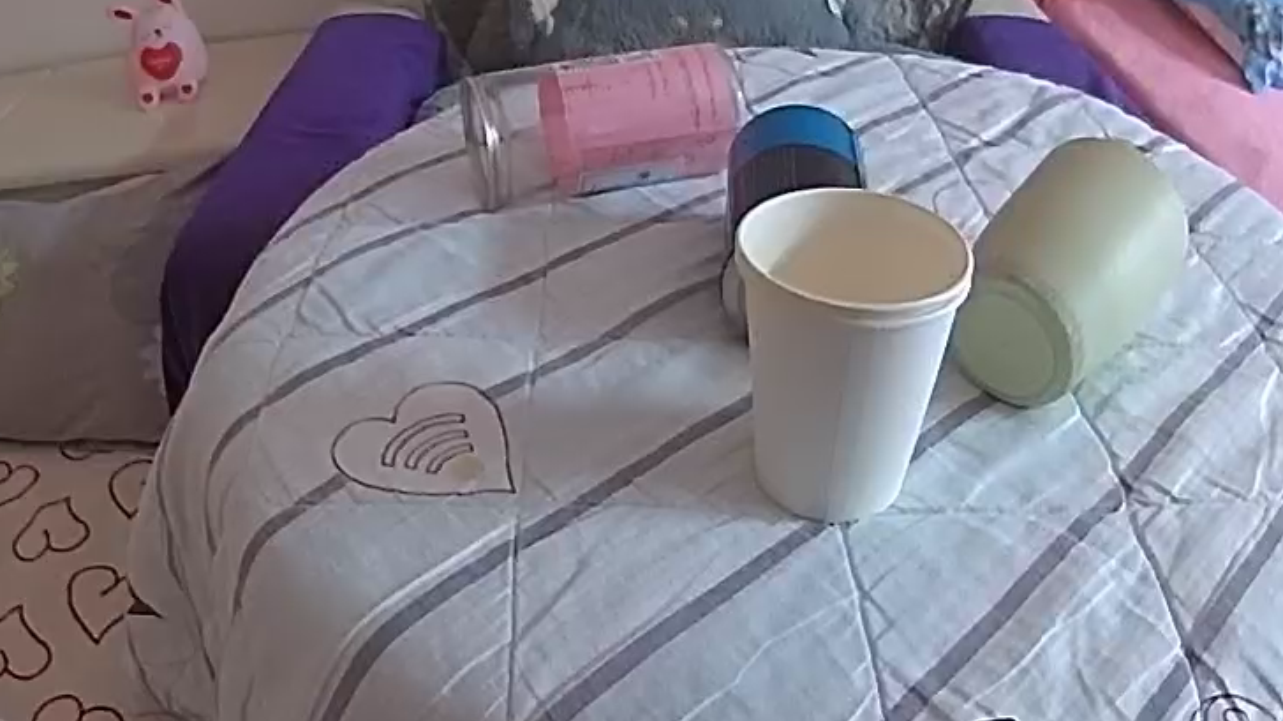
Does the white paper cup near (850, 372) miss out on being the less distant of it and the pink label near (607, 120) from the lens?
no

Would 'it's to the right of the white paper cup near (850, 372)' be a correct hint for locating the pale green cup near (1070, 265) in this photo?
yes

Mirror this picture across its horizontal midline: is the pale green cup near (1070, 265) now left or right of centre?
right

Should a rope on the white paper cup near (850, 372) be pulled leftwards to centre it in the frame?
yes

